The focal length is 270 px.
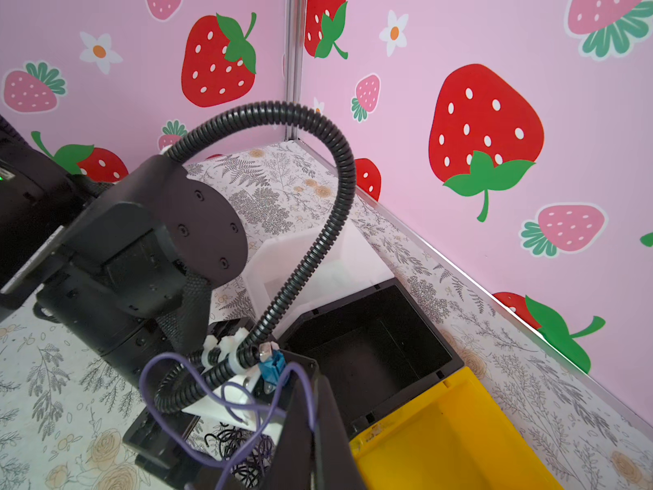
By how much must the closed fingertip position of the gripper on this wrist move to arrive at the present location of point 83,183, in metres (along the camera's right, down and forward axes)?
(-0.120, -0.078, 0.037)

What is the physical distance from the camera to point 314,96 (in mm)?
703

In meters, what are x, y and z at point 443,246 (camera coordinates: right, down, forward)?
(0.227, 0.002, 0.552)

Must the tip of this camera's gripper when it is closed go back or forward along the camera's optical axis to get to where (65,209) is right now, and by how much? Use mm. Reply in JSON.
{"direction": "forward", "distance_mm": 27}

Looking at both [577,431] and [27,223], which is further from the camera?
[577,431]

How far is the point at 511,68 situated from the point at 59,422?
0.67 meters

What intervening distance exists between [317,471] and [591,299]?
1.619 ft

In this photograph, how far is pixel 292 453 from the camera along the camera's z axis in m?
0.07

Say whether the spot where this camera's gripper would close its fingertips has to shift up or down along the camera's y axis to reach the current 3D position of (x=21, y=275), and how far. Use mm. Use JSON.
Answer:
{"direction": "up", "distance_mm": 37}

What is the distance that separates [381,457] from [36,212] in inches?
13.64

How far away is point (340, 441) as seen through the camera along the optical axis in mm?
68

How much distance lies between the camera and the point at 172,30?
0.52 m

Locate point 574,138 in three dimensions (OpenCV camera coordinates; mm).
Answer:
(307, -124, 355)

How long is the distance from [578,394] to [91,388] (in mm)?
611

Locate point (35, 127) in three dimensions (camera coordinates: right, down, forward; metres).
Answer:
(-0.534, -0.201, 0.471)

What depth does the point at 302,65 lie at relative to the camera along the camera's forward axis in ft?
2.29

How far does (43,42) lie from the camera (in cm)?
42.1

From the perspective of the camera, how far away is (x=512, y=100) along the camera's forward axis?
0.39 metres

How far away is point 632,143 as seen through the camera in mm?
320

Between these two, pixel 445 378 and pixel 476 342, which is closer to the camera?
pixel 445 378

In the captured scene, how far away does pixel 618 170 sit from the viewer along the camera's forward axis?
1.099ft

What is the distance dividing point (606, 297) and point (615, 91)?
23.8 centimetres

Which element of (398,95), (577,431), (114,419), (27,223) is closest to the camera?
(27,223)

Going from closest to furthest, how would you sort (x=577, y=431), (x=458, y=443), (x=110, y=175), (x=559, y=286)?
(x=458, y=443) → (x=577, y=431) → (x=559, y=286) → (x=110, y=175)

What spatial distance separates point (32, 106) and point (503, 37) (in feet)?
2.50

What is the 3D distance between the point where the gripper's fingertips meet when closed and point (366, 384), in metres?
0.28

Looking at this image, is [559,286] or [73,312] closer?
[73,312]
